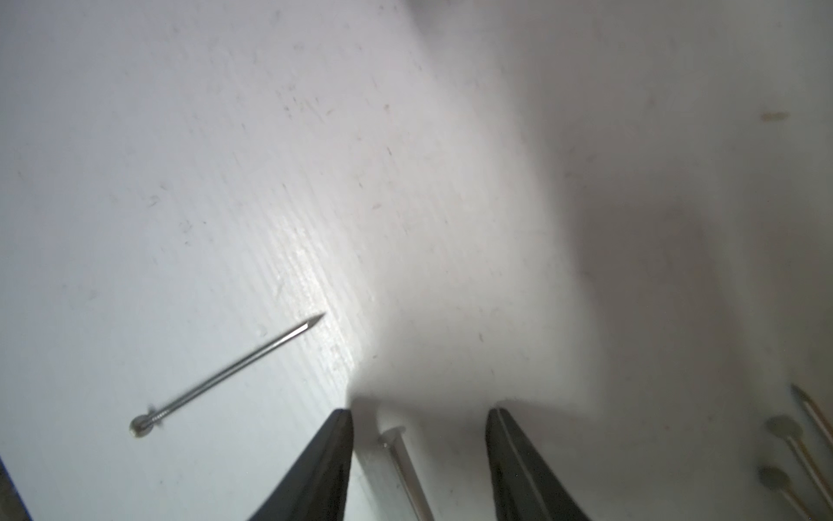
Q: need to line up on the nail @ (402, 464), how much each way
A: 0.005 meters to the left and 0.008 meters down
